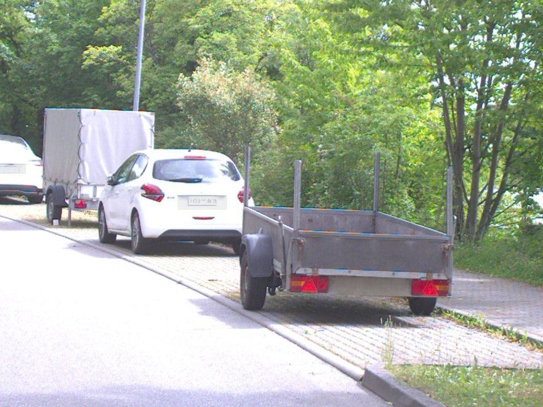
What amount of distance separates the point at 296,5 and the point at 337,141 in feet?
35.8

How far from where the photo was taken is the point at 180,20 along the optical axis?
142 feet

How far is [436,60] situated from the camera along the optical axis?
31.6 metres

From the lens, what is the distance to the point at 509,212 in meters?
29.9

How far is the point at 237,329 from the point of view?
16.9 meters

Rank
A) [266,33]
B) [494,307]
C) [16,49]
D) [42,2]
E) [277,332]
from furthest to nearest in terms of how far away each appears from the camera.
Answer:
1. [42,2]
2. [16,49]
3. [266,33]
4. [494,307]
5. [277,332]

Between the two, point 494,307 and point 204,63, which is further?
point 204,63

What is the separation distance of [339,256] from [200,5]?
26703mm

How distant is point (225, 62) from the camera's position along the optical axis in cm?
4089

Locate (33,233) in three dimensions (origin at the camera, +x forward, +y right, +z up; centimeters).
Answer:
(3107, -391, -48)

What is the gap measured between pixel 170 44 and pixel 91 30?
8.61ft

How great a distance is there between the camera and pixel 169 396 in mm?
12330

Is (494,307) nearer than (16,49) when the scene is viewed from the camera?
Yes

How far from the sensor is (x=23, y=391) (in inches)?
495

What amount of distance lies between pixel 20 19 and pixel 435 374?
1578 inches

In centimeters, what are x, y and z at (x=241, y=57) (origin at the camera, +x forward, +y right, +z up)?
(4169, -67, 321)

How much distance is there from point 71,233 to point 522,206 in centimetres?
764

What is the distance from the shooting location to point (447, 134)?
3173 centimetres

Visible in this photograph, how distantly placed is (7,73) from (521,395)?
45545mm

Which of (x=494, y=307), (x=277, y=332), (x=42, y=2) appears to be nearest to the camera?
(x=277, y=332)

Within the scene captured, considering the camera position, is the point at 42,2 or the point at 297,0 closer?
the point at 297,0

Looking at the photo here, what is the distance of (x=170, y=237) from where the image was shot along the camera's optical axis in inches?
1026

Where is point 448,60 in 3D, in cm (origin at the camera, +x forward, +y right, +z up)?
(2974, 279, 224)
